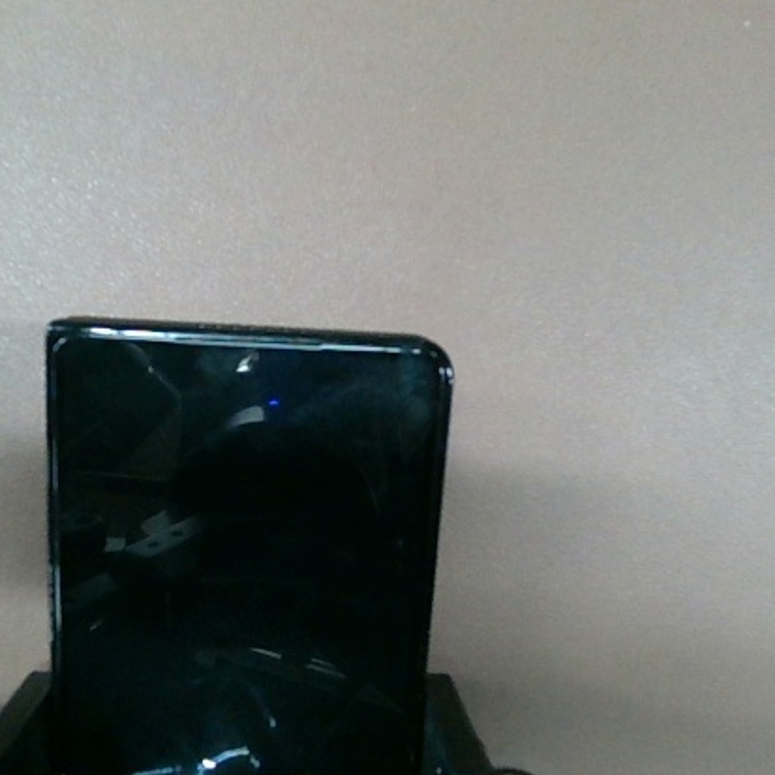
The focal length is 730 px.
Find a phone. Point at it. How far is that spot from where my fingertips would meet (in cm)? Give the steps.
Where the fingertips would meet: pixel (239, 701), depth ≈ 16.4 cm
Phone: pixel (248, 473), depth ≈ 12.9 cm
Forward = object depth - fingertip depth = 12.9 - 16.4 = -3.5 cm
Right of the fingertips ≈ 0.4 cm
Down from the fingertips ≈ -5.4 cm
Distance = √(forward² + right² + down²) = √((-3.5)² + 0.4² + (-5.4)²) = 6.4 cm
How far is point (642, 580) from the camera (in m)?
0.175
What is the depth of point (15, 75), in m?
0.147
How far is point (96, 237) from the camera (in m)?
0.151
